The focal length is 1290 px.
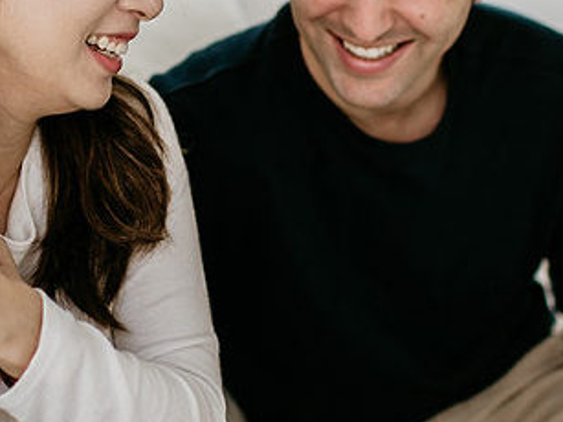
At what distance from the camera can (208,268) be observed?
5.53 ft

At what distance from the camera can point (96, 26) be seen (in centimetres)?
119

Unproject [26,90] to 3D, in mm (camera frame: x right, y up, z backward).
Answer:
(-240, 114, -1204)

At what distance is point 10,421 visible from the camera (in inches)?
49.6

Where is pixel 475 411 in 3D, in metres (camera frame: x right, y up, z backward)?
(0.26, -0.27, -1.81)

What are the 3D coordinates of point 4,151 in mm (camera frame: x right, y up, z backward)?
(-277, 60, -1277)

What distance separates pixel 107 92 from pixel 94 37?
0.05 meters

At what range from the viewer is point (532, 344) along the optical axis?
190 cm

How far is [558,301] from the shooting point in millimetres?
1957

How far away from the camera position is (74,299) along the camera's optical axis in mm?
1319

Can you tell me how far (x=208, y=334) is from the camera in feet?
4.59

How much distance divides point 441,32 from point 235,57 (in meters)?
0.26

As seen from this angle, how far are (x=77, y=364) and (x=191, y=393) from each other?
178mm

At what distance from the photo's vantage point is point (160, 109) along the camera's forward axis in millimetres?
1422

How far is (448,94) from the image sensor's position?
1.74 metres

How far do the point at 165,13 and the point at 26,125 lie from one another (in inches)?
28.0
